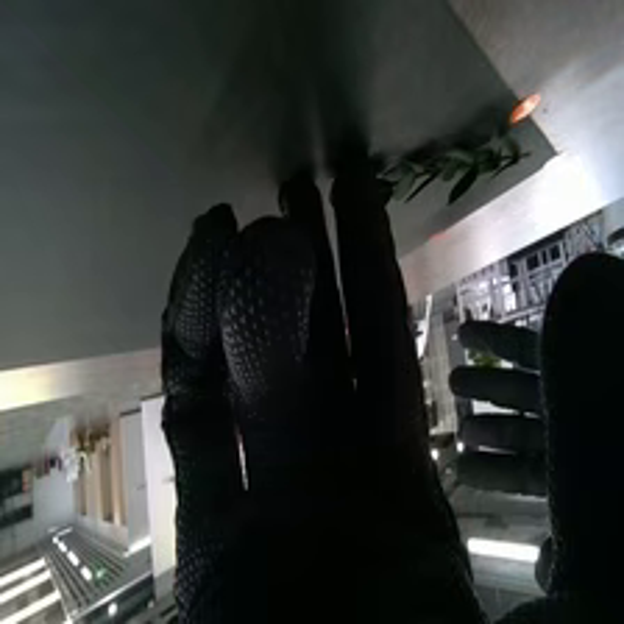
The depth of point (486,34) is 11cm.
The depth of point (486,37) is 11cm.
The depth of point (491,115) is 16cm.
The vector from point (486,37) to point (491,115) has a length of 5cm.
